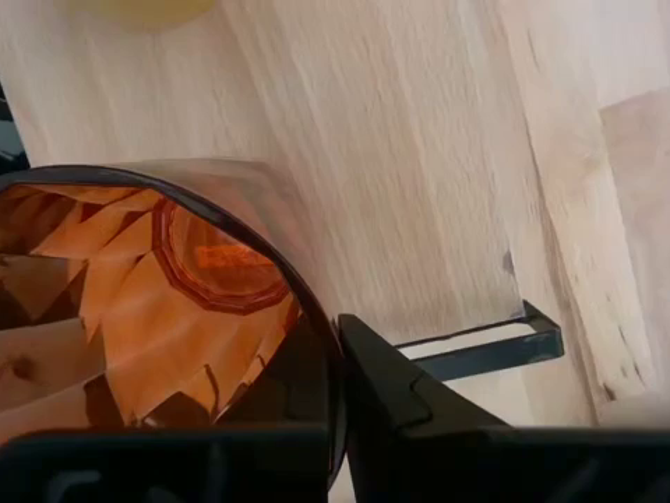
Does the spot at <367, 403> or the spot at <457, 168> sit farther from the camera?
Farther: the spot at <457, 168>
Is distance camera to the spot at <412, 323> smaller than 10 cm? Write 1 for yes and 0 for no.
0
What's the z-distance of the spot at <626, 80> from the camera?
About 31.9 cm from the camera.
depth from camera for the spot at <630, 301>
It's about 34.9 cm away.
Based on this photo, what's the distance between the spot at <457, 168> and the spot at <478, 338>?
About 6.9 cm.
